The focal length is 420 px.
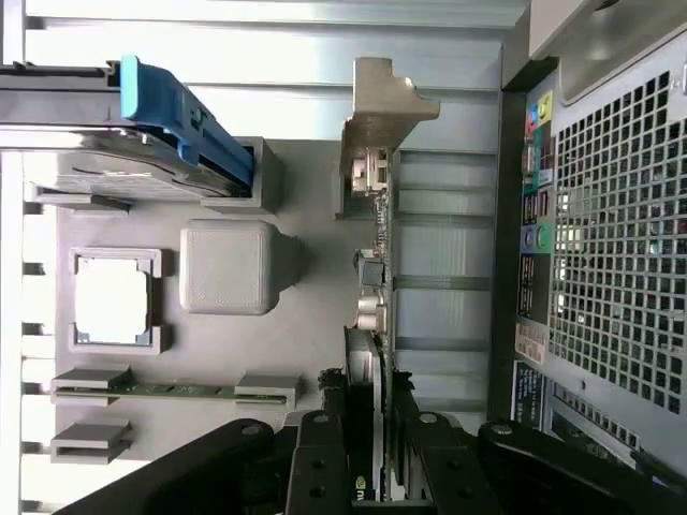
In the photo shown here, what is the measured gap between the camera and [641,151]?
149mm

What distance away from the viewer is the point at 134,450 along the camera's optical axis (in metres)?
0.277

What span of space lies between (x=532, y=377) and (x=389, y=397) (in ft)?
0.533

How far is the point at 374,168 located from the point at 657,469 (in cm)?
13.7

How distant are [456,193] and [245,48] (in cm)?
16.5

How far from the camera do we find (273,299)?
0.134 meters

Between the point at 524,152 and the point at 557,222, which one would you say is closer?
the point at 557,222

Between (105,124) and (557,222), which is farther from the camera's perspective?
(557,222)

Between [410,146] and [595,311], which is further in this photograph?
[410,146]

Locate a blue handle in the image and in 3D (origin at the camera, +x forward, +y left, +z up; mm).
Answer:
[183, 112], at (126, 48, 45)

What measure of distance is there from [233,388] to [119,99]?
0.635 ft

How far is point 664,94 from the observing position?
13.9 cm

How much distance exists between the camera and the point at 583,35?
0.636 ft

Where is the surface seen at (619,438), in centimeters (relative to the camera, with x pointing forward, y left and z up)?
(15.9, -10.5, -6.7)

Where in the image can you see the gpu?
(377,225)

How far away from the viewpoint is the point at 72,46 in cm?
27.8

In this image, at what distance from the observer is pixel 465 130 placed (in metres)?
0.266

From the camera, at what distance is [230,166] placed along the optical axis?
0.188m

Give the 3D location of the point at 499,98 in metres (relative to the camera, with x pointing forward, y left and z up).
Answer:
(0.255, -0.096, 0.100)
